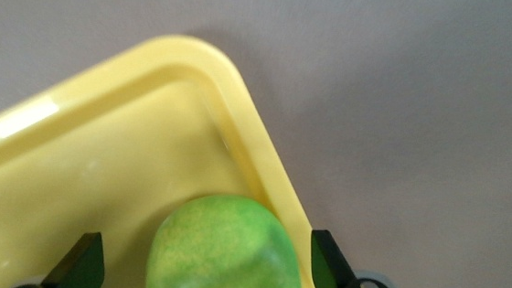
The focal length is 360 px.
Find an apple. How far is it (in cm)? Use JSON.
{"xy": [220, 261], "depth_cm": 15.8}
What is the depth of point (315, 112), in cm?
21.6
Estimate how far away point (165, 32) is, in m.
0.203
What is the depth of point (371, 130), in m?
0.221
